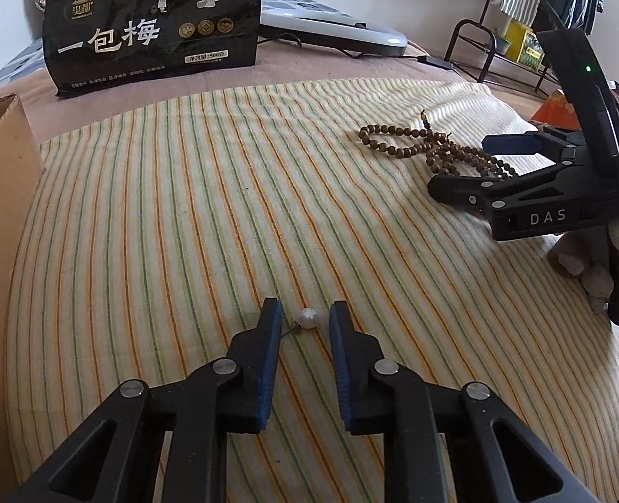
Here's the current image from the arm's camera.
distance from camera to the point at [119, 75] = 0.225 m
distance from camera to the point at [425, 229] = 0.166 m
distance from camera to the point at [182, 97] = 0.207 m
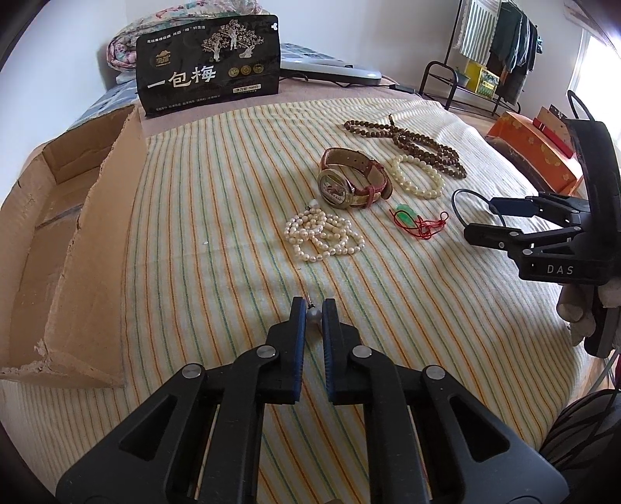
distance from camera to the point at [458, 312] = 0.134 m
distance from camera to the point at [270, 252] = 0.149 m
distance from camera to the point at [263, 107] = 0.281 m
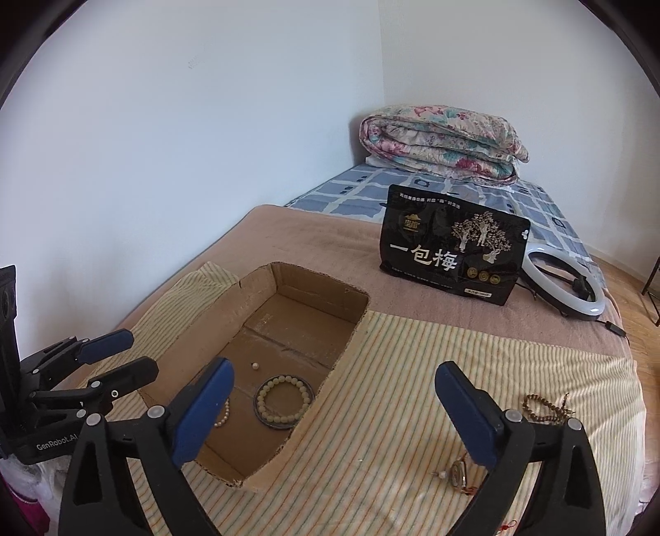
distance from camera to the point at [339, 426] = 0.239 m
distance from camera to the point at [244, 347] = 0.320 m
distance from camera to the point at [392, 205] = 0.381 m
